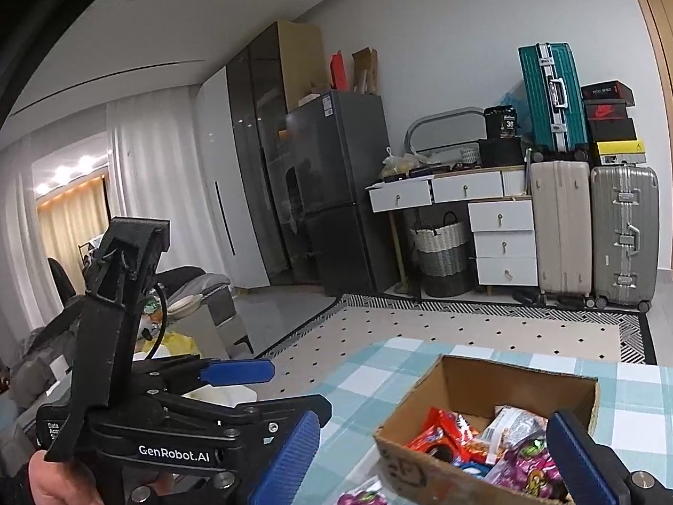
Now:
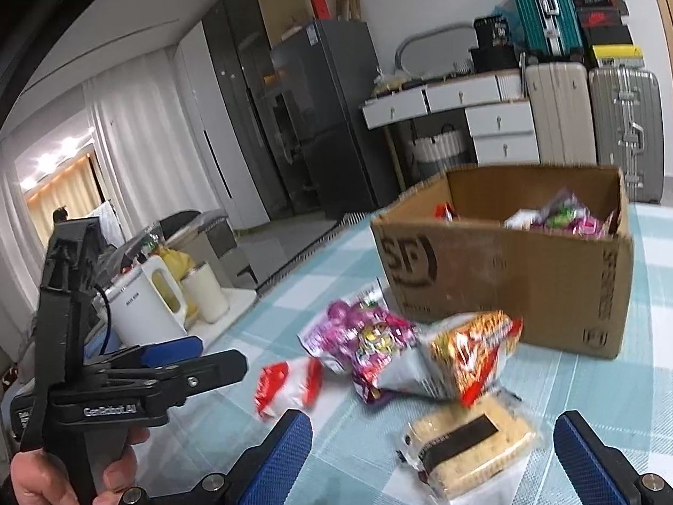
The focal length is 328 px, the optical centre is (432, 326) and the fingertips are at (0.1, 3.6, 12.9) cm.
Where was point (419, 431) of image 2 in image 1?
out of view
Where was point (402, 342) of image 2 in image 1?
out of view
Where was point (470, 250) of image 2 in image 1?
[453, 483]
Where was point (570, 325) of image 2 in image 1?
out of view
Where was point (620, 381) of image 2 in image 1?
out of view
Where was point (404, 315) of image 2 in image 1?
[398, 500]
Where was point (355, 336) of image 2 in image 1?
out of view
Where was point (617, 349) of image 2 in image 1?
out of view
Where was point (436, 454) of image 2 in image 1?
out of view
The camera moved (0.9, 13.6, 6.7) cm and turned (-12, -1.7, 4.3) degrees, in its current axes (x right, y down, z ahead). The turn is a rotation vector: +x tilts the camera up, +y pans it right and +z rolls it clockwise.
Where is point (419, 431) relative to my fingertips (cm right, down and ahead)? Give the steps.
Same point in image 1: out of view, so can't triangulate
Depth ≈ 21.4 cm
Right of the camera ≈ -0.9 cm
Down from the camera ≈ 7.1 cm
Offset = (right, down, depth) − fingertips = (-0.9, 7.1, 21.4) − (0.1, 3.6, 12.9) = (-1.0, 3.5, 8.5) cm
Between the fingers? no
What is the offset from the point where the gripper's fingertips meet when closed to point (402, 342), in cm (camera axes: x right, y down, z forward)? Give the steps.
Same point in image 1: out of view, so can't triangulate
Depth ≈ 25.1 cm
Right of the camera = (x − centre x) × depth / focal length = (402 − 432) × 25.1 / 328 = -2.3 cm
Down from the camera = (y − centre y) × depth / focal length = (342 − 326) × 25.1 / 328 = 1.2 cm
Offset = (right, down, depth) − fingertips = (-2.3, 1.2, 25.1) − (0.1, 3.6, 12.9) = (-2.4, -2.4, 12.2) cm
Between the fingers? no
